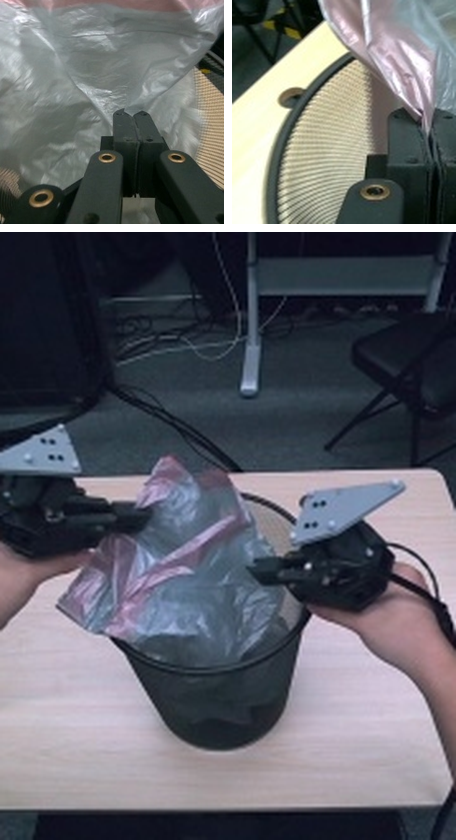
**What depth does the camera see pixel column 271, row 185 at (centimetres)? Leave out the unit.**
18.2

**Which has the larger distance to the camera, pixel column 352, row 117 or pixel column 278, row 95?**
pixel column 278, row 95

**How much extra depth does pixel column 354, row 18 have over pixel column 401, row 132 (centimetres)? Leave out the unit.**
2.3

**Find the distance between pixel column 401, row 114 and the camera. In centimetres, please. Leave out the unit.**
10.7

